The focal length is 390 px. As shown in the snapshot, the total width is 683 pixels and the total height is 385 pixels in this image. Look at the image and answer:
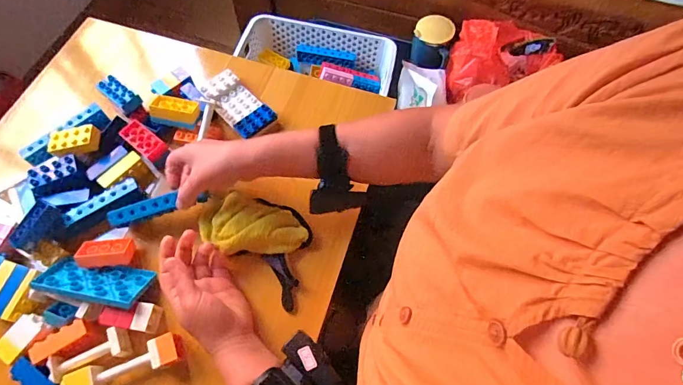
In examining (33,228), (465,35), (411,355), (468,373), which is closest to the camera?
(468,373)

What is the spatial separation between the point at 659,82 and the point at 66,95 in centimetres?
163.4

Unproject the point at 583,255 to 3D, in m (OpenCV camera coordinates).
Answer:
(0.120, 0.031, 0.202)

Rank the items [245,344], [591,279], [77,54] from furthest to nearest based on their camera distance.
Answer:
[77,54]
[245,344]
[591,279]

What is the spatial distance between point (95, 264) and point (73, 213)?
0.273 feet

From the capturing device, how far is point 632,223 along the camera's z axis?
191 mm

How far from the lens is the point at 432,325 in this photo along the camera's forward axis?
0.850 ft

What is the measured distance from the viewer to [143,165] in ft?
1.800

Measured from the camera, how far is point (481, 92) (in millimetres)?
761

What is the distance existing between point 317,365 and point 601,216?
319mm

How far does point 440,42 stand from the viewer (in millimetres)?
839

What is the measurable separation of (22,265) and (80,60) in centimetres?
108.5

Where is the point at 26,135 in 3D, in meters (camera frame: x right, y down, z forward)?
(-1.105, -0.200, 1.304)

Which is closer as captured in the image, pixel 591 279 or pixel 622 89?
pixel 591 279

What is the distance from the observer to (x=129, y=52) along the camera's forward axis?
4.349 feet

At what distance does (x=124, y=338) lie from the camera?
457 mm

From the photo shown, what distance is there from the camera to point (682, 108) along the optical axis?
200mm

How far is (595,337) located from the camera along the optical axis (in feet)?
0.610

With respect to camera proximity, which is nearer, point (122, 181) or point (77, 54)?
point (122, 181)

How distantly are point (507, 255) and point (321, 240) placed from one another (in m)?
0.327

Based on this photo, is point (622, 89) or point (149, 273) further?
point (149, 273)

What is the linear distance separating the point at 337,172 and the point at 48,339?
397 mm

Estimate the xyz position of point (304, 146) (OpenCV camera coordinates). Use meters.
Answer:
(-0.046, -0.055, 0.468)
